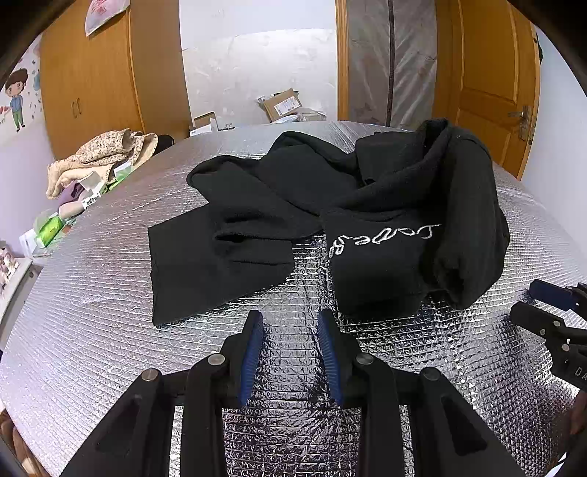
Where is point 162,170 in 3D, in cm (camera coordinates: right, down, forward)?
(-23.2, -15.6, 33.6)

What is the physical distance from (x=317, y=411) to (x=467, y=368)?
9.2 centimetres

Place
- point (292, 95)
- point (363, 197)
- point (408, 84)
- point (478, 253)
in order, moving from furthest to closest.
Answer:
point (408, 84) > point (292, 95) > point (363, 197) > point (478, 253)

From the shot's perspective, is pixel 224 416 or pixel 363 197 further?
pixel 363 197

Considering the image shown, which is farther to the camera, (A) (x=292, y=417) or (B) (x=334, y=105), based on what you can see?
(B) (x=334, y=105)

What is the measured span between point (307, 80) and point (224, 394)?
4.818 feet

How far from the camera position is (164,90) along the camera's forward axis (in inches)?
31.71

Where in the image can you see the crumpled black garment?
(330, 213)

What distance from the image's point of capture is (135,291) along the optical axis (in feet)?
0.481

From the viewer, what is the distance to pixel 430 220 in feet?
0.400

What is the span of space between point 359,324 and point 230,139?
0.447 metres

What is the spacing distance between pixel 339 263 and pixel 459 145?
0.312 ft

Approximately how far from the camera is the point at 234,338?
0.092m

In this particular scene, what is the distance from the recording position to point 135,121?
2.273 feet

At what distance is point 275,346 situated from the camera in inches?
4.67

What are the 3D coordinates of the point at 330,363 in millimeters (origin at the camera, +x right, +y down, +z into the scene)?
(16, 44, 84)

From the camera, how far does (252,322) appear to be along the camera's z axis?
0.342 ft

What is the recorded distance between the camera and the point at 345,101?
3.632ft
